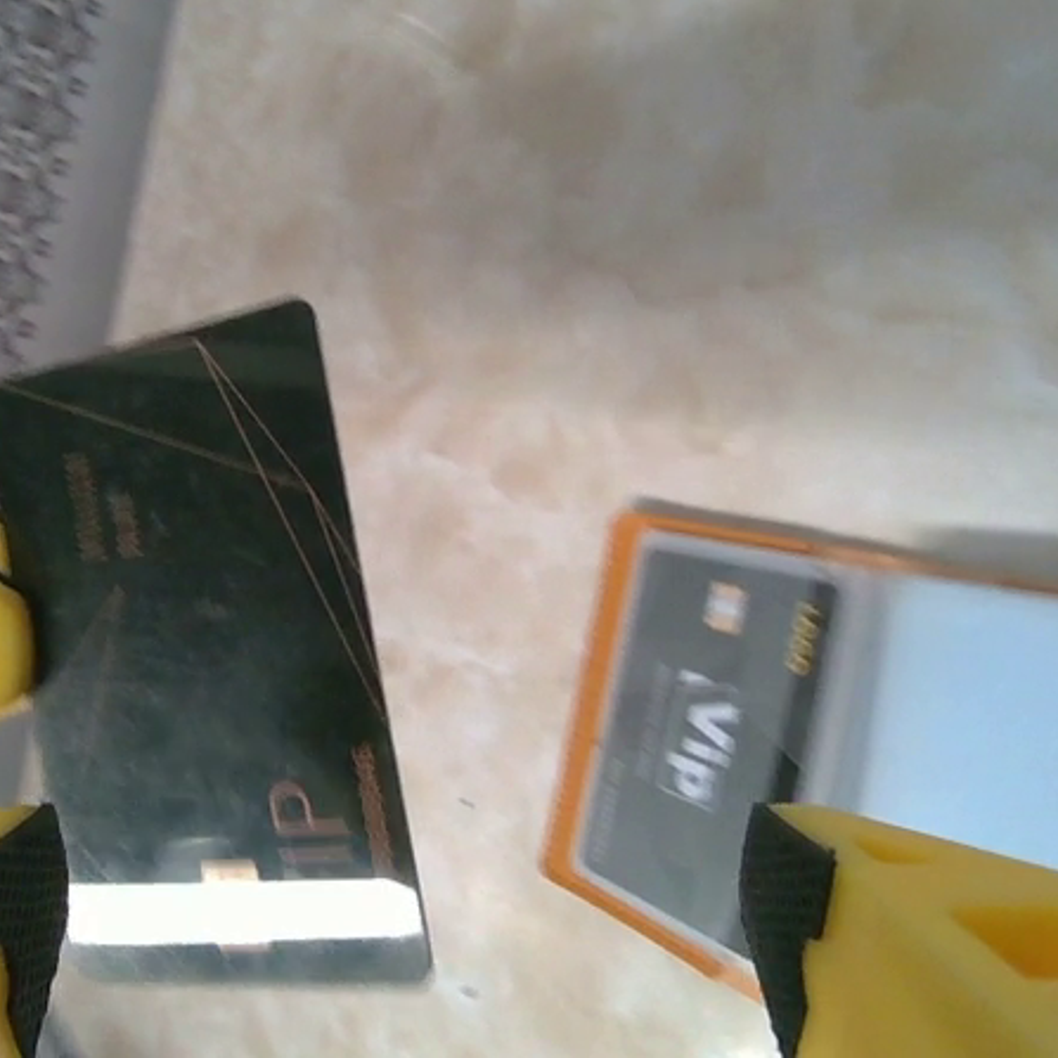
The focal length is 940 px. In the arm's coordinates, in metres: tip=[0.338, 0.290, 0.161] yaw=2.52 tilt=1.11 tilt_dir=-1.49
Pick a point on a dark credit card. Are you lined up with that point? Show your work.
Dark credit card: at (214, 659)
Where the gripper would land if lowered straight down: (976, 821)
Offset right in the image ~ -0.034 m
Offset up in the image ~ 0.023 m
Image right, in the arm's axes = (cos(yaw), sin(yaw)) = (cos(2.52), sin(2.52)) = (-0.813, 0.582)
Image up, in the arm's axes = (-sin(yaw), cos(yaw)) = (-0.582, -0.813)
Move = offset right * image right + offset up * image up = -0.034 * (-0.813, 0.582) + 0.023 * (-0.582, -0.813) = (0.014, -0.038) m
New position = tip + move = (0.338, 0.290) + (0.014, -0.038) = (0.352, 0.252) m
Length of the move = sqrt(0.014**2 + (-0.038)**2) = 0.040 m
Lined up (within 0.02 m)? 0.040 >= 0.02, so no
